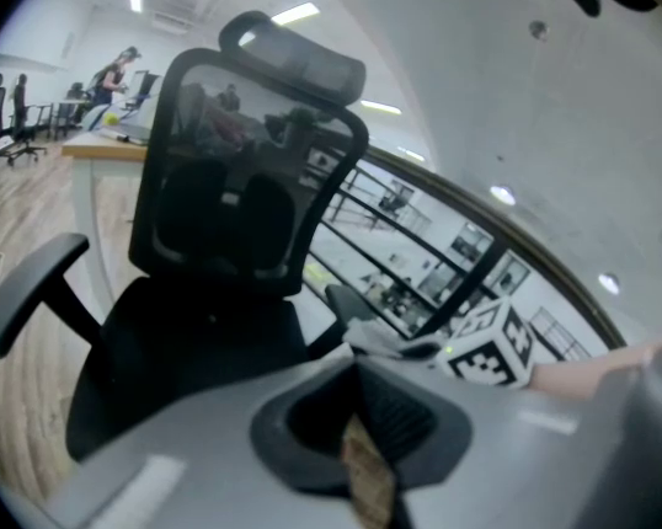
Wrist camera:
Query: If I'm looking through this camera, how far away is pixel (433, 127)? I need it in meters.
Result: 2.272
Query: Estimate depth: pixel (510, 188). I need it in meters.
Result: 2.437
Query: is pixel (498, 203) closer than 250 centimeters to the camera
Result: No.
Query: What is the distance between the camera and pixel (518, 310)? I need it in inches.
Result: 5.2
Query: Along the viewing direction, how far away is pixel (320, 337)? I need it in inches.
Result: 17.5
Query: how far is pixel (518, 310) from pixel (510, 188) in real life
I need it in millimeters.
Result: 4213
